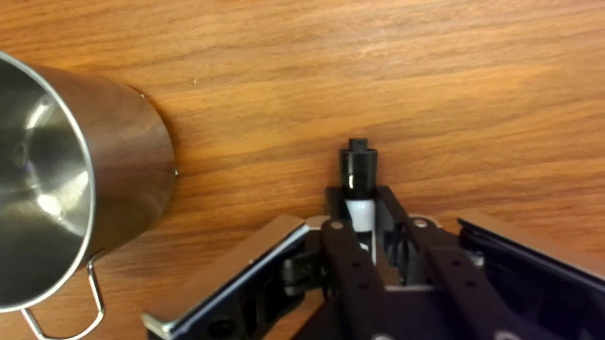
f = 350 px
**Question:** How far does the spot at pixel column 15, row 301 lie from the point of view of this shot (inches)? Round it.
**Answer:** Estimated at 5 in.

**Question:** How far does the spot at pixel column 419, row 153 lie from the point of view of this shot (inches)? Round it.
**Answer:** Estimated at 7 in.

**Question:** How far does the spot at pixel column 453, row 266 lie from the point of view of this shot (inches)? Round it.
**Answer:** Estimated at 4 in.

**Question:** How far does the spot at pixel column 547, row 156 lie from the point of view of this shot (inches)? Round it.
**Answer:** Estimated at 7 in.

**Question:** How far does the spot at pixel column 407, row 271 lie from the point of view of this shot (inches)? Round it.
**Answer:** Estimated at 5 in.

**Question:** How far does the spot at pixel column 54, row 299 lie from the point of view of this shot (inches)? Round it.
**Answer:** Estimated at 8 in.

